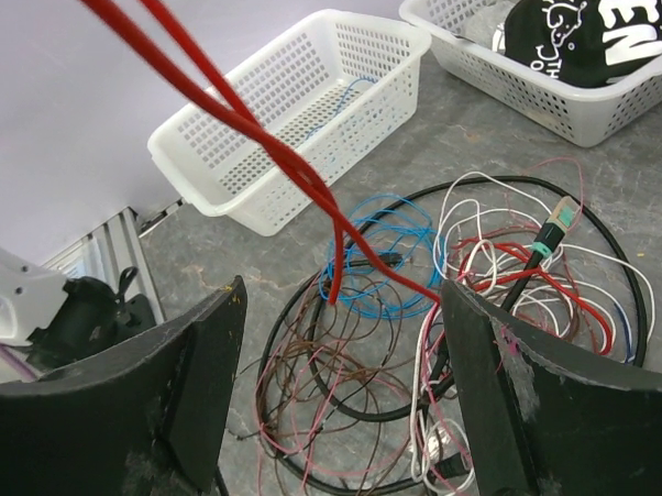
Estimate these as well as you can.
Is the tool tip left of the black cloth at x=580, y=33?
yes
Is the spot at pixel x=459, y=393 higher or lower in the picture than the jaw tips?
lower
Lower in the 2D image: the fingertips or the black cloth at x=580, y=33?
the fingertips
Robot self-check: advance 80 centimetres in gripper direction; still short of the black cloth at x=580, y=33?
no
